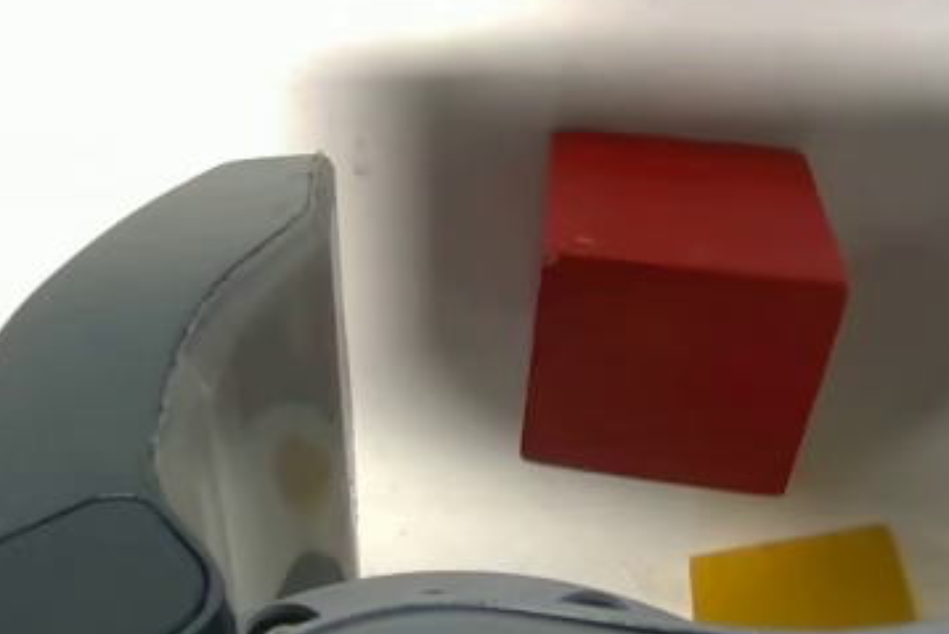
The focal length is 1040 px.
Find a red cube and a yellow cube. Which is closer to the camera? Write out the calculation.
Red cube: pixel (682, 311), depth ≈ 14.5 cm
Yellow cube: pixel (807, 574), depth ≈ 20.5 cm
Comparison: 14.5 < 20.5
Closer: red cube
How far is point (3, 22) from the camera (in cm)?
18.7
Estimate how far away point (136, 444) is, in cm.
7.9
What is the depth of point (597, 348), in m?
0.151
